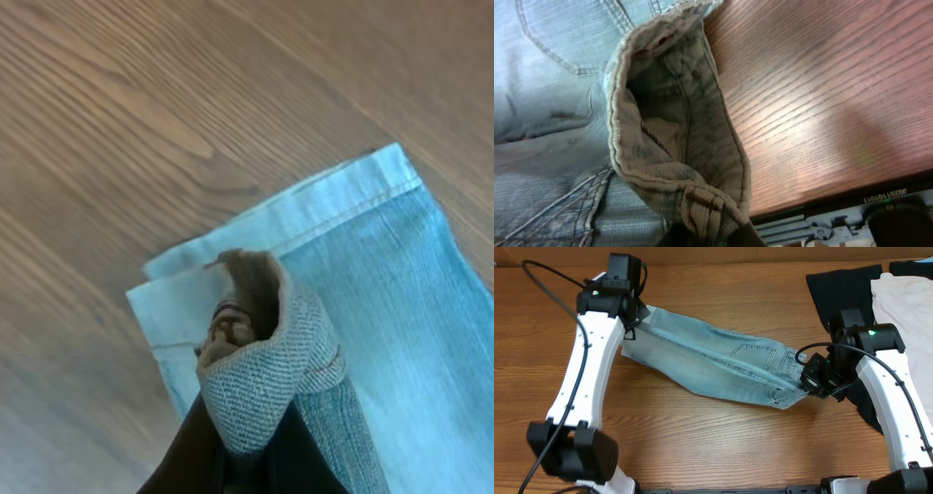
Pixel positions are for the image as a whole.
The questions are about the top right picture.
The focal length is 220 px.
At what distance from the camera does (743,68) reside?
9.08 inches

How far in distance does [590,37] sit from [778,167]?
27.5 centimetres

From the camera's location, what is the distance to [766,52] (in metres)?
0.218

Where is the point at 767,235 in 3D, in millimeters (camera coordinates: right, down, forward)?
(91, 185, 361)

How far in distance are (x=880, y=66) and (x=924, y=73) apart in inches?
1.52

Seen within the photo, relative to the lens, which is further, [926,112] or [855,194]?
[855,194]

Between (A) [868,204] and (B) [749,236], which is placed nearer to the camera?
(B) [749,236]

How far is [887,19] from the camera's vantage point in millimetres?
185

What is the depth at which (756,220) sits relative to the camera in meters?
0.362

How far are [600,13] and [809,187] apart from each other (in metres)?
0.327

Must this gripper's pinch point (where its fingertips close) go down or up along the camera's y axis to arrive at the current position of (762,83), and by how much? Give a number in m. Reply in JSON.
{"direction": "up", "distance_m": 0.076}

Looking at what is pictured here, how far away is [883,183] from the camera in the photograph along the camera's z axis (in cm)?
26.7

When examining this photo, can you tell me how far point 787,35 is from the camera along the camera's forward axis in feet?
0.677

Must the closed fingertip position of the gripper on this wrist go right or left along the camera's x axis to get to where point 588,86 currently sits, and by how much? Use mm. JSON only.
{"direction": "left", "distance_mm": 149}

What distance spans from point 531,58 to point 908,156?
0.453 metres

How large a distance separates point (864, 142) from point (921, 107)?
0.061 meters

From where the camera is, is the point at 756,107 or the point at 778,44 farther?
the point at 756,107

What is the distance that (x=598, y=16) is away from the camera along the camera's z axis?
22.5 cm

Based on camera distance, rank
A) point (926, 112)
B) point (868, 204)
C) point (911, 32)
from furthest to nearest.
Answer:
point (868, 204) > point (926, 112) > point (911, 32)

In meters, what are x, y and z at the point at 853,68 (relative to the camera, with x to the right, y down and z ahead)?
(0.137, -0.051, 0.212)

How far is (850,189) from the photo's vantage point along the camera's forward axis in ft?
0.893

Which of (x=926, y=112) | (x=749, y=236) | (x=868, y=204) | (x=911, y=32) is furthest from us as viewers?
(x=868, y=204)

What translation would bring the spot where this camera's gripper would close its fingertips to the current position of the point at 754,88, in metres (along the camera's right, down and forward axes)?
(0.047, -0.071, 0.146)

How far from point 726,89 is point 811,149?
130mm

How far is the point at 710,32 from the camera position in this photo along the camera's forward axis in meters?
0.217

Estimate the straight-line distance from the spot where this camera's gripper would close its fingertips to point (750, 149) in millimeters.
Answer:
200

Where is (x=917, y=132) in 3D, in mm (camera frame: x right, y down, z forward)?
(219, 10, 235)
